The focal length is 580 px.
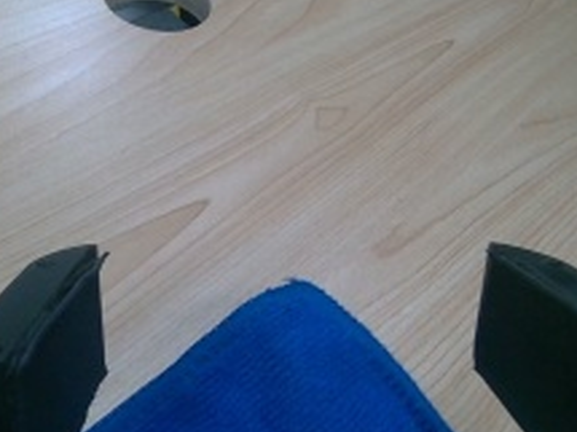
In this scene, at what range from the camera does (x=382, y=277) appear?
0.205 meters

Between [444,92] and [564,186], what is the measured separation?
0.067 meters

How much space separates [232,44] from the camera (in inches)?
10.36

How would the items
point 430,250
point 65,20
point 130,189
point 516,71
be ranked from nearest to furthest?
point 130,189, point 430,250, point 65,20, point 516,71

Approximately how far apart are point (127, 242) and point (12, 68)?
9.2 cm

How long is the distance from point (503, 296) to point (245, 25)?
0.691ft

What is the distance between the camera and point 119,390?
0.155m

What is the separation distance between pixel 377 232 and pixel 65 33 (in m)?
0.151

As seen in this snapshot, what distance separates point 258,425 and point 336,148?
0.410ft

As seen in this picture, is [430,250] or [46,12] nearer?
[430,250]

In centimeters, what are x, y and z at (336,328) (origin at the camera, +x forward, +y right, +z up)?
(15.4, 1.2, -3.0)

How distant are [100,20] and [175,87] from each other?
0.164 ft

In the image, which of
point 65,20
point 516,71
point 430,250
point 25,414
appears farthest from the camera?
point 516,71

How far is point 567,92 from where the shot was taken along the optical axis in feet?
1.018

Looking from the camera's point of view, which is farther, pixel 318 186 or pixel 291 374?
pixel 318 186

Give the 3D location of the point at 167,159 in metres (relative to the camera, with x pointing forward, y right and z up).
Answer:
(0.212, -0.045, 0.020)

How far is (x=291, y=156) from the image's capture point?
0.229m

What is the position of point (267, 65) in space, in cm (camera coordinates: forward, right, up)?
(26.0, -1.0, 6.6)

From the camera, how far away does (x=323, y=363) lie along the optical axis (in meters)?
0.149

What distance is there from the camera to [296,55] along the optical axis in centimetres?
27.0

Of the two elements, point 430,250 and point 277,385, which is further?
point 430,250

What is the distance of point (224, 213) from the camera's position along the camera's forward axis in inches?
8.00

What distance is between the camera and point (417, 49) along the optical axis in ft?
0.982
